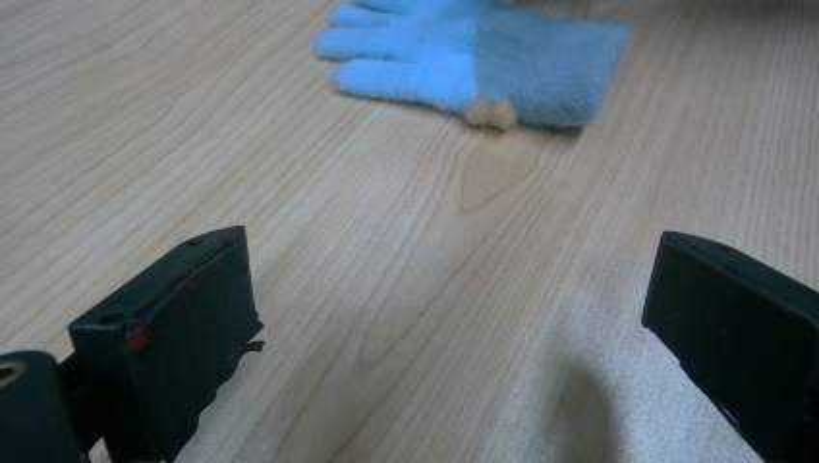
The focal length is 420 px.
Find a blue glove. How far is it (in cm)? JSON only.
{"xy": [483, 53], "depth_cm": 16.6}
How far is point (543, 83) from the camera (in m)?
0.150
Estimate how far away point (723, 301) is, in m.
0.070
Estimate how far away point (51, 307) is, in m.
0.122
